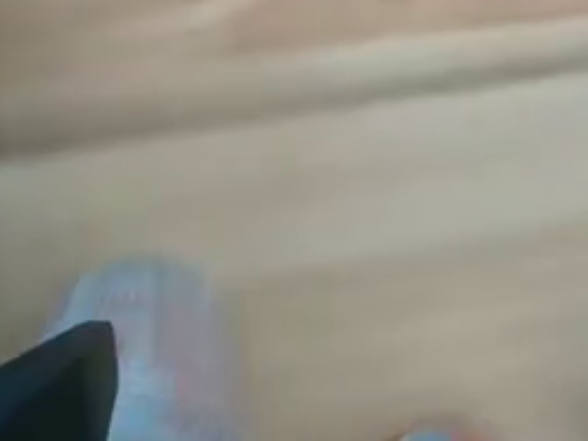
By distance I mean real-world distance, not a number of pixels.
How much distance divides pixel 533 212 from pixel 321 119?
87 mm

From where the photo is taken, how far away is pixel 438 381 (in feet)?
0.94

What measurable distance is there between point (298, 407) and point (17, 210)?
0.12 meters

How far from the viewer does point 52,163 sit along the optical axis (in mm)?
250

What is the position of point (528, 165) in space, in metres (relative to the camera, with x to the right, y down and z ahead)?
(0.086, -0.020, 0.275)

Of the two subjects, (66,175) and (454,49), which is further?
(454,49)

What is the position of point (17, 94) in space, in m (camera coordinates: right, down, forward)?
(-0.105, -0.048, 0.287)

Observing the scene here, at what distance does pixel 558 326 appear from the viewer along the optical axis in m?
0.29

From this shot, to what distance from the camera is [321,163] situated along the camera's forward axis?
0.26 metres

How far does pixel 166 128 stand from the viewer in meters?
0.30

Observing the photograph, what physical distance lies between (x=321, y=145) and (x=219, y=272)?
57 millimetres

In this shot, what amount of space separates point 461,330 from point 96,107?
0.538 feet

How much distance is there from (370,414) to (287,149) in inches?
4.18

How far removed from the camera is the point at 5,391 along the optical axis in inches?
3.17

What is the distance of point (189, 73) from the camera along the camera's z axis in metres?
0.29

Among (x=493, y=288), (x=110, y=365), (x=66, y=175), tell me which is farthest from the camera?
(x=493, y=288)

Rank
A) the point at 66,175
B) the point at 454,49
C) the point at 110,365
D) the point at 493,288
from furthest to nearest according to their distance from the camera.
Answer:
the point at 454,49, the point at 493,288, the point at 66,175, the point at 110,365

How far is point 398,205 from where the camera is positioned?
27.0cm

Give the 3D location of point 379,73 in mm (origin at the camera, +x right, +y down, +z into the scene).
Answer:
(35, -60, 305)

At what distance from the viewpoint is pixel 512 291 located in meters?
0.28

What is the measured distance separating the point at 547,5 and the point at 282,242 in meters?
0.15
